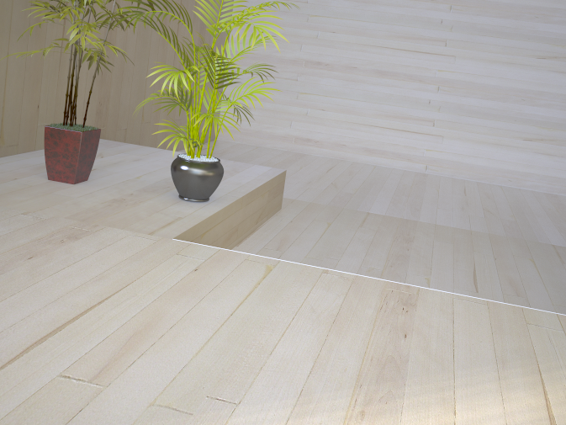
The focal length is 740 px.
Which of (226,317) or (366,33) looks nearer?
(226,317)

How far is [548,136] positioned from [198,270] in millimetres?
5475

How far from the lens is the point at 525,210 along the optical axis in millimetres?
6126

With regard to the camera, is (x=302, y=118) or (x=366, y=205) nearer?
(x=366, y=205)

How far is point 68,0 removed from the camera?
3.92 meters

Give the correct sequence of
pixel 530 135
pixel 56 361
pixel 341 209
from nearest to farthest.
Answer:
pixel 56 361 < pixel 341 209 < pixel 530 135

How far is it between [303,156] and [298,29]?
4.33 ft

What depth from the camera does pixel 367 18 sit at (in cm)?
732

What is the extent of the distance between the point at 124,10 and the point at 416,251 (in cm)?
264

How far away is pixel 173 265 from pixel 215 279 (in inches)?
7.2

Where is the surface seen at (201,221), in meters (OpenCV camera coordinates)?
(-0.35, 0.04, 3.26)

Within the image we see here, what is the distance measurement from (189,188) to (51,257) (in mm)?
1113

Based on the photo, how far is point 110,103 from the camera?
206 inches

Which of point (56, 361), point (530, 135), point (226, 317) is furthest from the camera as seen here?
point (530, 135)

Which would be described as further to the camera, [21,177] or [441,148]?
[441,148]

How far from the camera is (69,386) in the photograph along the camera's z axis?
1.67 meters

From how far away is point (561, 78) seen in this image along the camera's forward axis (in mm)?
7037

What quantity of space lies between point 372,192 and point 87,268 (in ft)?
12.6

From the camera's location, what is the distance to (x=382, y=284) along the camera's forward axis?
2.71 metres

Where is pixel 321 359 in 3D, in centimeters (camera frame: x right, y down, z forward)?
(10, 38, 200)

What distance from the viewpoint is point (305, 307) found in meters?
2.37

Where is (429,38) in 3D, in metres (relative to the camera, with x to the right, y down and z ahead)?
(1.45, -1.72, 7.23)

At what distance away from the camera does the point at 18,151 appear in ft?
13.8
